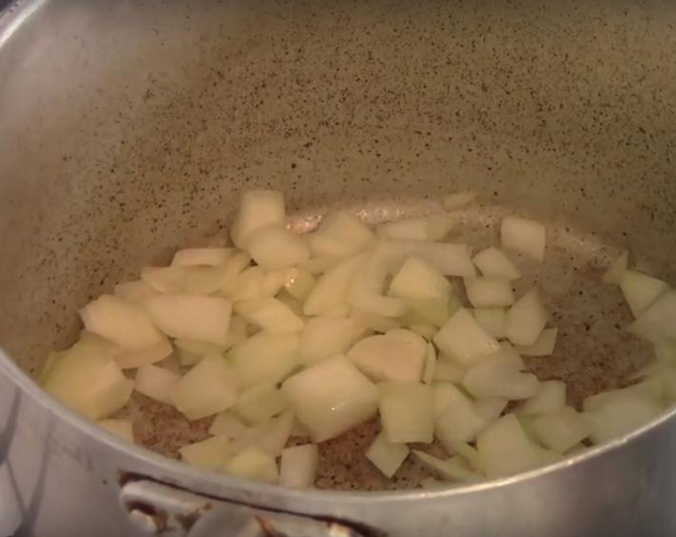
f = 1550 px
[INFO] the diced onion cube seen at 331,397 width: 0.019 m.
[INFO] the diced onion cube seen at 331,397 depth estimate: 0.324 m.
